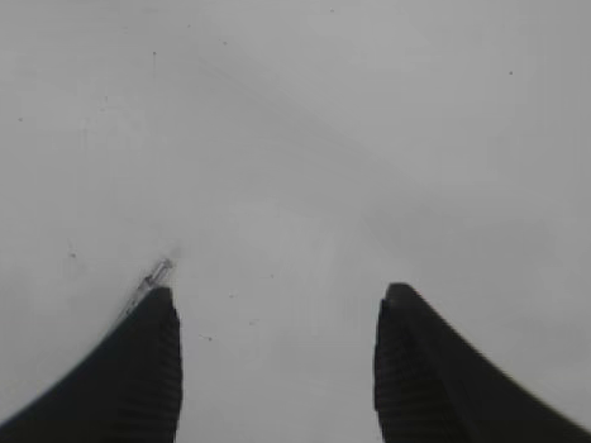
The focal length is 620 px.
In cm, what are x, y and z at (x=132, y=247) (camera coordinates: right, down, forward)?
(-8.1, 1.3, 31.0)

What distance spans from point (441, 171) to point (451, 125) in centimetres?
2.4

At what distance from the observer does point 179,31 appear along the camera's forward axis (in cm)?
29.5

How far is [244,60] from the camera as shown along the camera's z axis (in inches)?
11.91

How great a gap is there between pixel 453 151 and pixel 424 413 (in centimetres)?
25.4

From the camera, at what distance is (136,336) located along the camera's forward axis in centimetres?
9.6

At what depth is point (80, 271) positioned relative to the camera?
1.011 feet

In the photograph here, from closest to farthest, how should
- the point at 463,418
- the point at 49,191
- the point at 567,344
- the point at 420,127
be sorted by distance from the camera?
1. the point at 463,418
2. the point at 49,191
3. the point at 420,127
4. the point at 567,344

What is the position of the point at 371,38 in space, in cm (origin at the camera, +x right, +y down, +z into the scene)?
(3.9, -9.3, 31.0)

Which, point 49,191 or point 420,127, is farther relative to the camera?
point 420,127

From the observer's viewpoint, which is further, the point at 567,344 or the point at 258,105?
the point at 567,344

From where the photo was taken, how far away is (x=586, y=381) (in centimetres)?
36.3

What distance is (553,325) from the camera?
354 millimetres

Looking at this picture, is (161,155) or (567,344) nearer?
(161,155)

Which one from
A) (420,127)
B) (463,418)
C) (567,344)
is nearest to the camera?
(463,418)

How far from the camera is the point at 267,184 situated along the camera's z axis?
315 millimetres

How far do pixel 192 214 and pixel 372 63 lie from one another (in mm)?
119

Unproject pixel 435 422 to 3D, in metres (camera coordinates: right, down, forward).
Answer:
(0.019, 0.026, 0.086)

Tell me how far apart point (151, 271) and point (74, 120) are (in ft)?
0.27

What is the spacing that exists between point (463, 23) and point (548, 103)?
0.208 feet

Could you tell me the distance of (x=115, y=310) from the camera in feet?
1.03

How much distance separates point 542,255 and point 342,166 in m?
0.12

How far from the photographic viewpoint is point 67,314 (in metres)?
0.31
